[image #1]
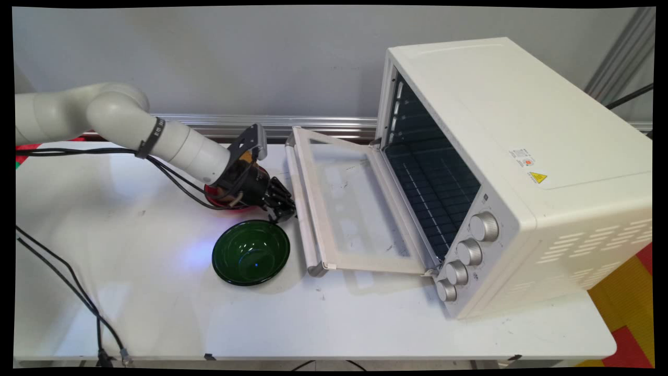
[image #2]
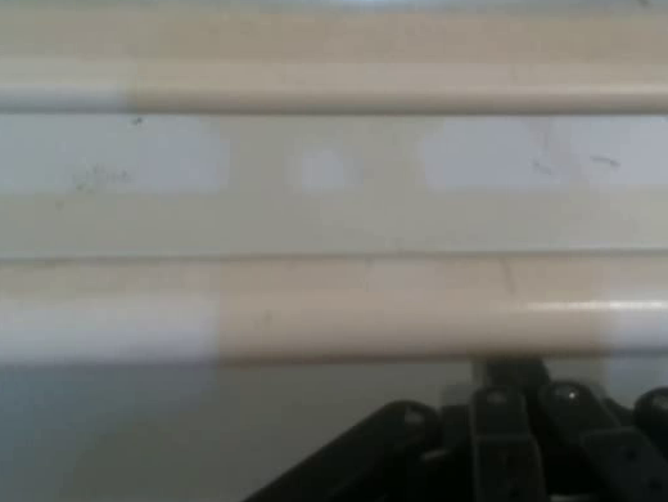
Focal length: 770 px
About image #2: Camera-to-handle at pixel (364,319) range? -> 0.135 meters
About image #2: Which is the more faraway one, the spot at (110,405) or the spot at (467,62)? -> The spot at (110,405)
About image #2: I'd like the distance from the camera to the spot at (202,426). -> 0.247 meters
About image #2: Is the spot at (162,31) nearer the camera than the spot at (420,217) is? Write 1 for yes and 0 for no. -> 1
